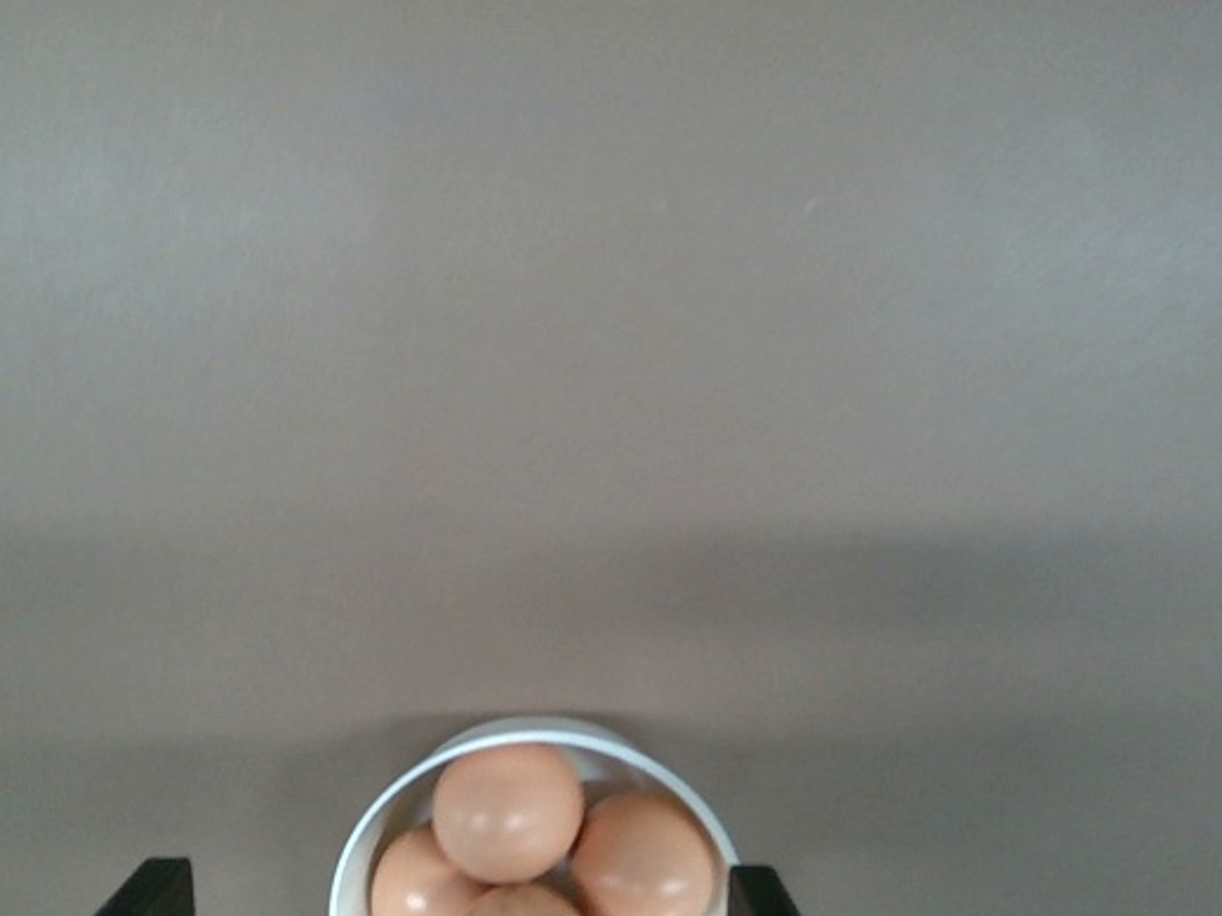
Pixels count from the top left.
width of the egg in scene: 4.2 cm
